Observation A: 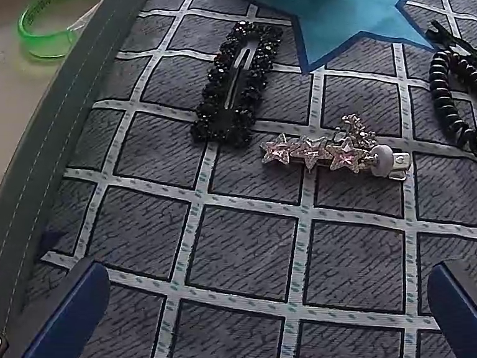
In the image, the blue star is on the right.
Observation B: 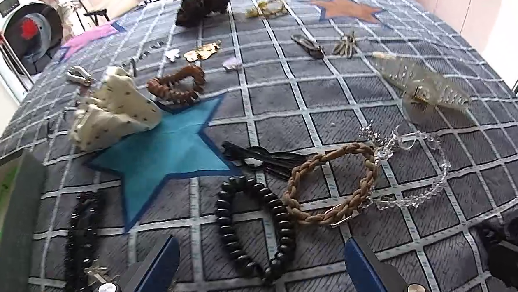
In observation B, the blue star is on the left.
